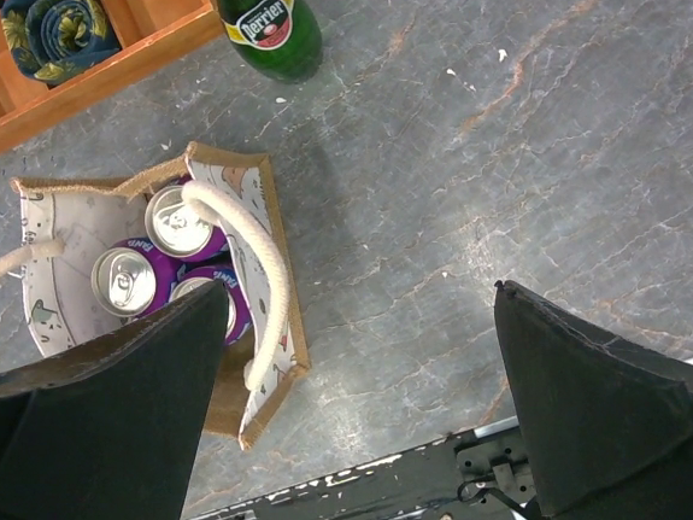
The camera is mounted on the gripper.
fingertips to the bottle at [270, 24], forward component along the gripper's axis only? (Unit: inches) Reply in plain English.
To be level with the bottle at [270, 24], the gripper must still advance 9.5 in.
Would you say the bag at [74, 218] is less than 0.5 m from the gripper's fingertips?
yes
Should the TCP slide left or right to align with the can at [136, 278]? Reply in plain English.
Relative to my fingers, the can at [136, 278] is on my left.
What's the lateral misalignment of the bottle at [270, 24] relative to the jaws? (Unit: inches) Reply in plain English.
To be in line with the bottle at [270, 24], the fingertips should slide 2.5 in left.
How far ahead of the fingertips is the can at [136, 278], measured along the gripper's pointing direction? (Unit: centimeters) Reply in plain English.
For the fingertips to be even with the can at [136, 278], the arm must advance 12.6 cm.
